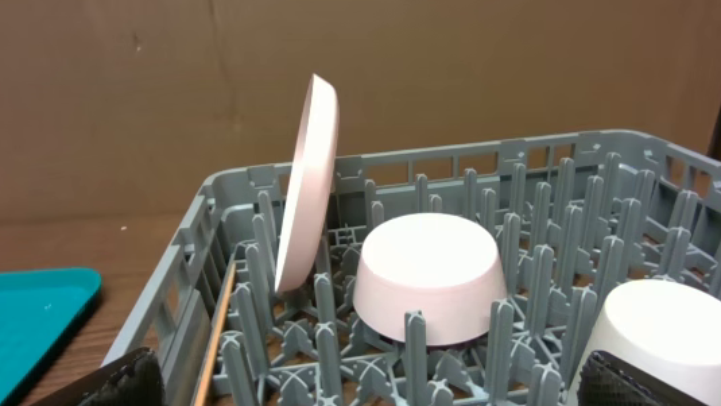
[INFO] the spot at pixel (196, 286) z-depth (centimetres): 36.1
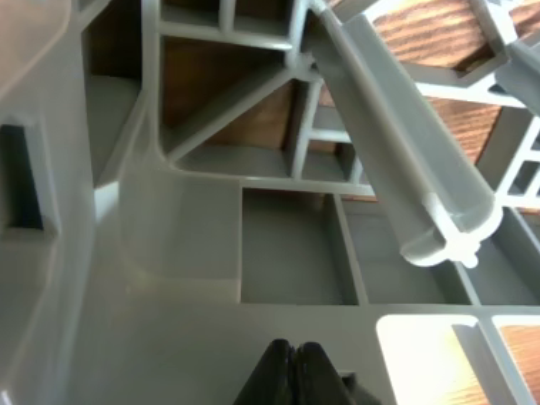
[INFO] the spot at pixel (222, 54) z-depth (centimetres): 14.6
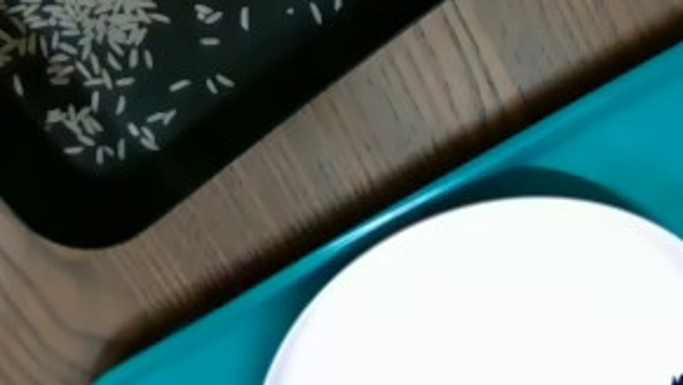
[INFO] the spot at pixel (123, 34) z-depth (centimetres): 24.2
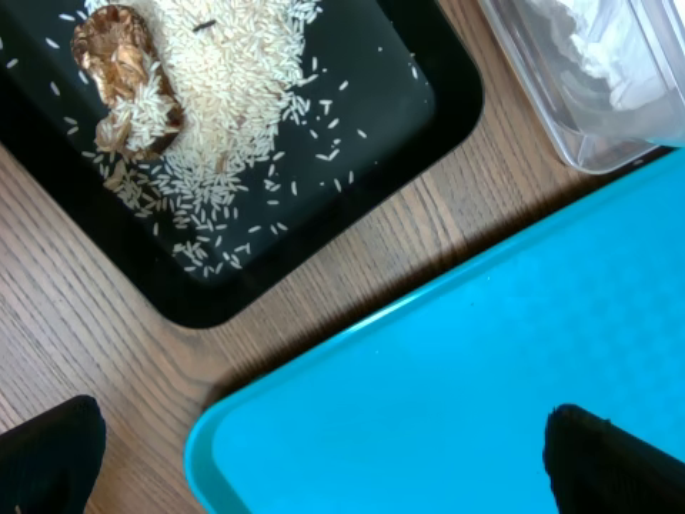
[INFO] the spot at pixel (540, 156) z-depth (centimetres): 26.3
